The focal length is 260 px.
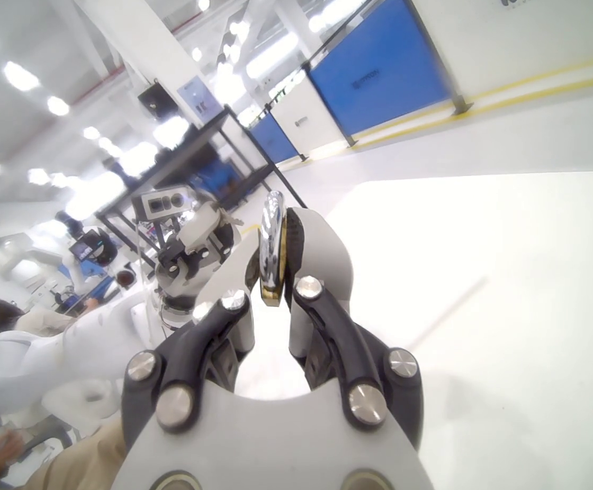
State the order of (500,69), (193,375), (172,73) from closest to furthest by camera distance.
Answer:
(193,375) → (500,69) → (172,73)

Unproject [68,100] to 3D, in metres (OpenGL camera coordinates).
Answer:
(-3.384, 2.139, -3.287)

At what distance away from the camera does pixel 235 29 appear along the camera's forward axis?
4.281 m

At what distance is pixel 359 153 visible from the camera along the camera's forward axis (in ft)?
9.432

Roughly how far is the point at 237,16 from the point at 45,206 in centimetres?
511.0

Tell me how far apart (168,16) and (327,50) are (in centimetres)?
261.5

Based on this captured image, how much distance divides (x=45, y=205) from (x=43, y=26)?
354.3 cm

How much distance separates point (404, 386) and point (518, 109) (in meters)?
2.208

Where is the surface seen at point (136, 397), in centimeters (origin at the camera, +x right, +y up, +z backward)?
(-4.2, -4.0, -6.4)

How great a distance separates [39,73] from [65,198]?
112.43 inches

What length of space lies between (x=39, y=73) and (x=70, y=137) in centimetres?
147.5

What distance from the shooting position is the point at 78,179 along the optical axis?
4.565m

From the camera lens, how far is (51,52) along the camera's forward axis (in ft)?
8.053

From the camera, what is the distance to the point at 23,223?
3962mm

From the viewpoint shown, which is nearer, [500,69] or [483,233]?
[483,233]

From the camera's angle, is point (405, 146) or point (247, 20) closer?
point (405, 146)

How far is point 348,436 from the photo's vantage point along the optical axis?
0.061 metres

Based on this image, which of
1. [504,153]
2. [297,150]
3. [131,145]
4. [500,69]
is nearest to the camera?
[504,153]

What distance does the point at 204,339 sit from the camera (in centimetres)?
7.2

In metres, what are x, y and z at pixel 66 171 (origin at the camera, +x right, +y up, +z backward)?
(-4.416, 1.400, -4.381)

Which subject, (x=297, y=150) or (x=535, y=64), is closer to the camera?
(x=535, y=64)

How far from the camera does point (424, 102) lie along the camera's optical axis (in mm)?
2316

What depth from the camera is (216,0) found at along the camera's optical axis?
11.753 feet
